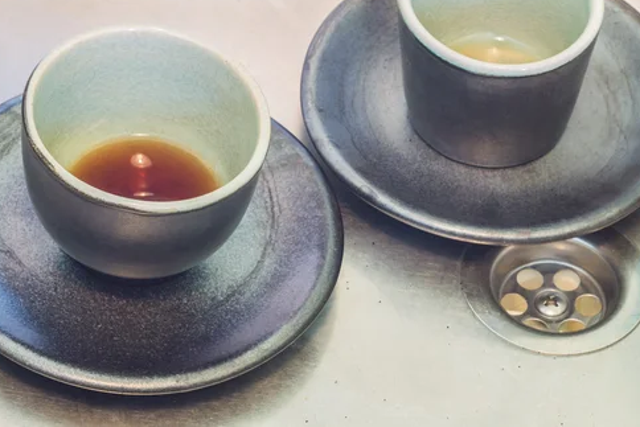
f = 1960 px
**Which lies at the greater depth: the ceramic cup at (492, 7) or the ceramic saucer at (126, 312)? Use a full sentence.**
Looking at the ceramic cup at (492, 7) and the ceramic saucer at (126, 312), the one further back is the ceramic cup.

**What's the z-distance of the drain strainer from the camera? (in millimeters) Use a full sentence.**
The drain strainer has a depth from the camera of 708 millimetres.

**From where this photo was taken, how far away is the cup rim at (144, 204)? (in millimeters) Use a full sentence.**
Along the camera's viewing axis, the cup rim at (144, 204) is 604 millimetres out.

